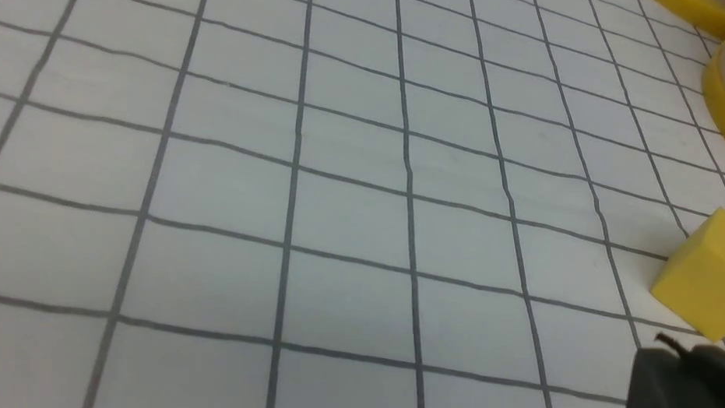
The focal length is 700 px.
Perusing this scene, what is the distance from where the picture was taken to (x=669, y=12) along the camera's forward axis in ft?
1.678

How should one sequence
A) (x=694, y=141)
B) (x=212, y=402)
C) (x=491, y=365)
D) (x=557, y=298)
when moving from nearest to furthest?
1. (x=212, y=402)
2. (x=491, y=365)
3. (x=557, y=298)
4. (x=694, y=141)

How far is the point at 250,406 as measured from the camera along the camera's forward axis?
0.652 feet

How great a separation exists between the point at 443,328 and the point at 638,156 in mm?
183

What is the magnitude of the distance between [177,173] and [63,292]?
6.0 centimetres

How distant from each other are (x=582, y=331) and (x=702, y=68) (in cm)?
28.7

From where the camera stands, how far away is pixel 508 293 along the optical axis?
264 mm

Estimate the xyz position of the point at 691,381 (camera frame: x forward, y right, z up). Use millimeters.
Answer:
(99, 48, -26)

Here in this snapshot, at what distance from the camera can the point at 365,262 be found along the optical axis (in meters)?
0.249

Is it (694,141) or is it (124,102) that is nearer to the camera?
(124,102)

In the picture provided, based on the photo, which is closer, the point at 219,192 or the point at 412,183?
the point at 219,192

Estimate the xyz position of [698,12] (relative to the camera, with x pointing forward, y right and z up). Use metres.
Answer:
(0.504, 0.244, 0.139)

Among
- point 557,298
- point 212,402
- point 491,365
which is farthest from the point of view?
point 557,298

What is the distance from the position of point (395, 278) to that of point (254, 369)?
6.5 cm

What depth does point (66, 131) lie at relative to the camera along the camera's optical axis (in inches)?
9.52

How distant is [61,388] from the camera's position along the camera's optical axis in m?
0.185

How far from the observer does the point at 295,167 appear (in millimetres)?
269

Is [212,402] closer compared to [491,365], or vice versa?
[212,402]

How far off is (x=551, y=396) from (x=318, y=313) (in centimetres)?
8.6

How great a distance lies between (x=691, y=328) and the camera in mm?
289

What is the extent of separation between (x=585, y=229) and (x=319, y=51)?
14.4cm

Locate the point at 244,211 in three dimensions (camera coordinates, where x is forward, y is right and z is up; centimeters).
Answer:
(24.6, -4.0, -0.3)

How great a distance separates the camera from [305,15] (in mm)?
338
